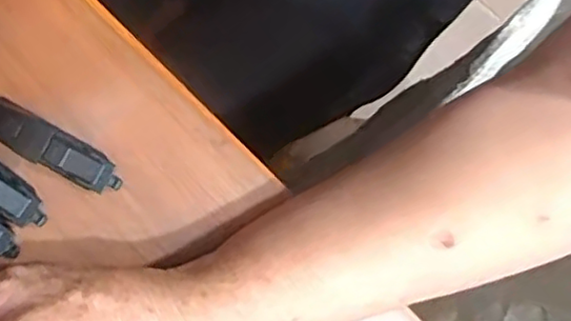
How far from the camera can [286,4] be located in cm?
42.8

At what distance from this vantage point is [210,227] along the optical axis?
0.324 meters

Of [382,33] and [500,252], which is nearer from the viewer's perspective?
[500,252]

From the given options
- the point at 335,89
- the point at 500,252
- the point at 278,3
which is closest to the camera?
the point at 500,252

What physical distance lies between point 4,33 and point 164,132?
98mm

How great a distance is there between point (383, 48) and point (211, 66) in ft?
0.428

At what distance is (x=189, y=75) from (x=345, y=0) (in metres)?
0.113

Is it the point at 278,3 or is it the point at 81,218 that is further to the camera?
the point at 278,3

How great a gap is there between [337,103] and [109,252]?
0.791ft

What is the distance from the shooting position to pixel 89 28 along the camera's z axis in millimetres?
320

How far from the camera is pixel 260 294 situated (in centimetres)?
27.3

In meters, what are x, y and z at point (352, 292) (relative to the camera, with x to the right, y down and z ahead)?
(0.025, 0.052, 0.283)

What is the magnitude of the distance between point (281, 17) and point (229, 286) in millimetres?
213

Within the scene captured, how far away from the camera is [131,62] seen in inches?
12.65

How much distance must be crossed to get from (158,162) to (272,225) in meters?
0.068

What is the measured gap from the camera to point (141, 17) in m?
0.421

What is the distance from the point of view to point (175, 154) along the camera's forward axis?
32.3cm

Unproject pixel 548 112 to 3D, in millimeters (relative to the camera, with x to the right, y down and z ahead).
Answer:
(102, -21, 285)

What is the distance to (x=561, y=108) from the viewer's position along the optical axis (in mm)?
284

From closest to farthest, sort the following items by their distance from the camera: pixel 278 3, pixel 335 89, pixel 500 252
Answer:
pixel 500 252, pixel 278 3, pixel 335 89

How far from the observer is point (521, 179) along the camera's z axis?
27.6cm

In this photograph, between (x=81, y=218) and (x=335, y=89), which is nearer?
(x=81, y=218)

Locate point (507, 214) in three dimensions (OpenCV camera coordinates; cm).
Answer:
(8.3, 1.9, 27.9)
